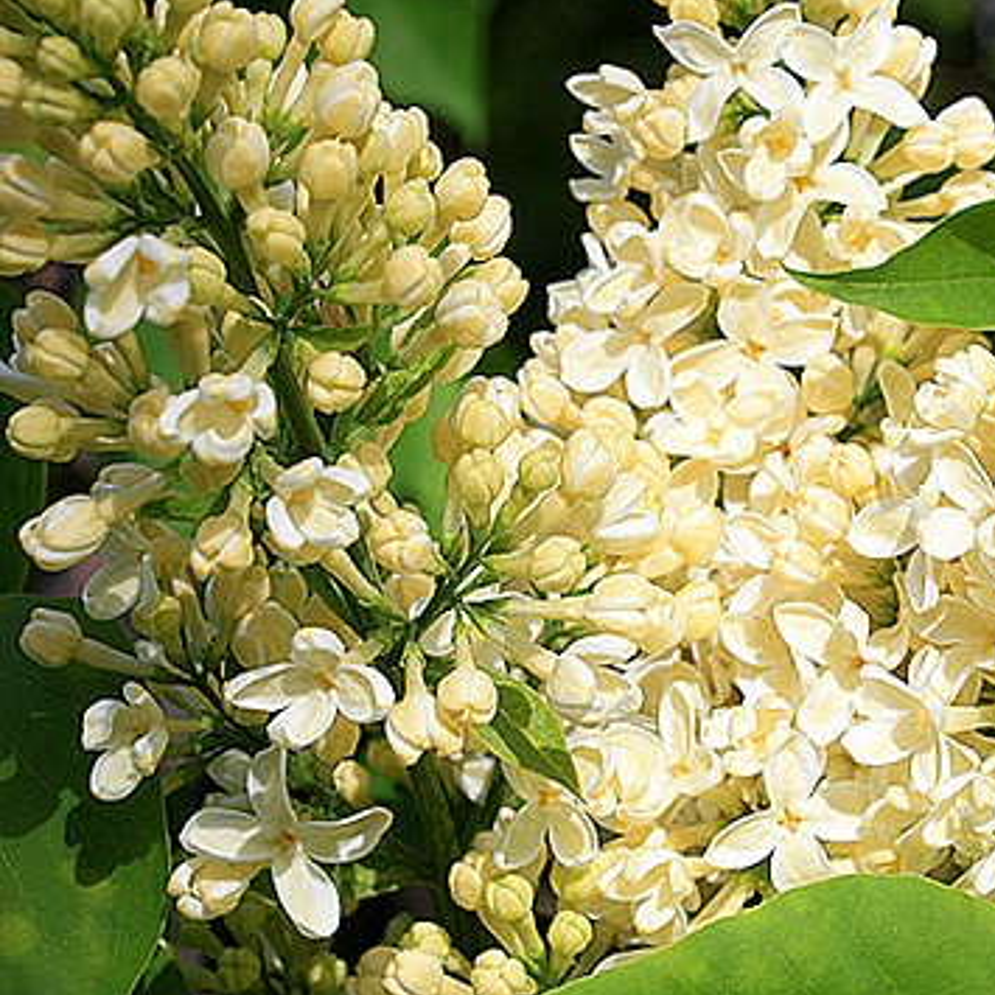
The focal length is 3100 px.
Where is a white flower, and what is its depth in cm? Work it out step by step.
Location: (287, 842)
Edge pixels: (206, 808), (351, 861)
Apparent span = √((351 − 206)² + (861 − 808)²) = 154 px
Real span ≈ 1.7 cm
Depth = focal length × real span ÷ apparent span = 3100 × 1.7 ÷ 154 = 34.2 cm
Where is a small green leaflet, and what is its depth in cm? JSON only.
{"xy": [987, 256], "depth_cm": 36.9}
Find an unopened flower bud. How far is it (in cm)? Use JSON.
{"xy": [65, 533], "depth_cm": 32.3}
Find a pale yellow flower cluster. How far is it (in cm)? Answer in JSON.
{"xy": [962, 486], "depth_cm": 34.9}
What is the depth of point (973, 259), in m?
0.368
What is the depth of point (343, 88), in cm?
32.8
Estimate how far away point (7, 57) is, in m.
0.315
